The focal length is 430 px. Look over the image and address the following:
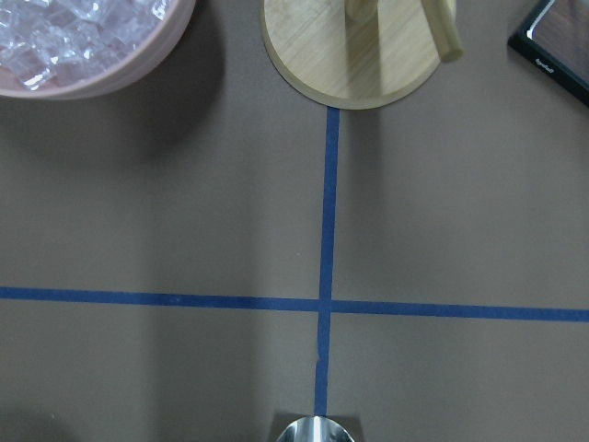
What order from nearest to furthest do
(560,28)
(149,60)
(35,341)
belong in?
(149,60)
(560,28)
(35,341)

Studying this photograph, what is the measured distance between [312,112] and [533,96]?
0.17 m

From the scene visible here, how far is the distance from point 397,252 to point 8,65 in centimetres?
32.0

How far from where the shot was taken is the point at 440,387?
0.34 m

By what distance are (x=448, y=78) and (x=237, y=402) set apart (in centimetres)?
30.9

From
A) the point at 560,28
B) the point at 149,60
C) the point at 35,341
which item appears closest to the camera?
the point at 149,60

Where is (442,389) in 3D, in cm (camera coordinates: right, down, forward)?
(11.7, 13.7, 34.1)

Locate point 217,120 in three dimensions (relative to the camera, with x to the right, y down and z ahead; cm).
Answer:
(-6.3, -8.0, 34.1)

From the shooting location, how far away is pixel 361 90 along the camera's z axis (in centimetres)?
33.2

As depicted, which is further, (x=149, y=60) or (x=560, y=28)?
(x=560, y=28)

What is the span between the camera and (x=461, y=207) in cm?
33.7

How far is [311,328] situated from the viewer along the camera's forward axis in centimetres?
34.3

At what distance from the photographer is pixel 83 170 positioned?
1.133ft

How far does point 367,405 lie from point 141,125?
0.29m

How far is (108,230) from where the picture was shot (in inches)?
13.62

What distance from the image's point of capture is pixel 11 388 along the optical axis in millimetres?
352

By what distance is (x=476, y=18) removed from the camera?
1.094 ft

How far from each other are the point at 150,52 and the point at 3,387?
0.30 metres

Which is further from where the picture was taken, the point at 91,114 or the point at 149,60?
the point at 91,114

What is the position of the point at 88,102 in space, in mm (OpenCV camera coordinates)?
(-167, -94, 343)

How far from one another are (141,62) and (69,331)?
22.5 cm

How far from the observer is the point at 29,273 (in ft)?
1.15
